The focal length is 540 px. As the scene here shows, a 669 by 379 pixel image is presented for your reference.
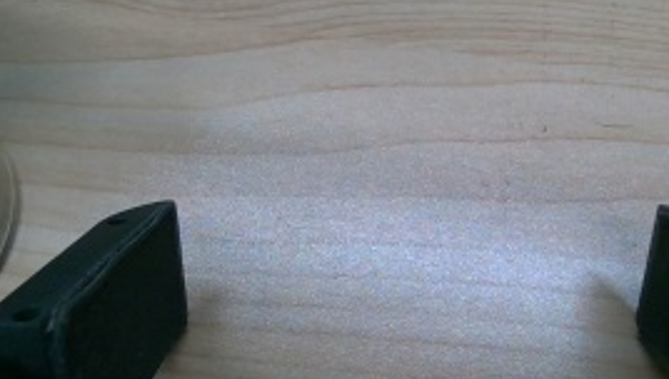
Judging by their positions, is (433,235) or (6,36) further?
(6,36)

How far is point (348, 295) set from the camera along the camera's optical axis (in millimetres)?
102

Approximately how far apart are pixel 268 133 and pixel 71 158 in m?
0.042

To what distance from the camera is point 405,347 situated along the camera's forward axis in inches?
3.79

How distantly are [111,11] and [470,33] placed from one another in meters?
0.090

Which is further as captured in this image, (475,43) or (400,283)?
(475,43)

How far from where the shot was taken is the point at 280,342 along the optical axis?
9.8 cm

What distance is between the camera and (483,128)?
11.8 centimetres

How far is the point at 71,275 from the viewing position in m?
0.065

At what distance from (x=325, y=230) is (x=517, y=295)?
0.039m

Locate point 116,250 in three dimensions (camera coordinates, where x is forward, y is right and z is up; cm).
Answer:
(7.0, -2.7, -0.8)

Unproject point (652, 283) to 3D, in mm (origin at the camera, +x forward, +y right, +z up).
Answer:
(80, 49, -14)

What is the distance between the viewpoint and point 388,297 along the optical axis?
0.101 m

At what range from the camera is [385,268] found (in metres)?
0.104

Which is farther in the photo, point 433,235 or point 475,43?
point 475,43

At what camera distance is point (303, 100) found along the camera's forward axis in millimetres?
124

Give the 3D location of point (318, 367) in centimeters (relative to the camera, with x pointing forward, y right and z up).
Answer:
(9.5, -0.3, -3.1)

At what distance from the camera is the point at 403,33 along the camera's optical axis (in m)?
0.132

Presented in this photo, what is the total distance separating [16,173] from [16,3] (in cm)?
5.2

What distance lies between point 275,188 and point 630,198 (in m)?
0.073

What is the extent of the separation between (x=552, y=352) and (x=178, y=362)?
0.066m
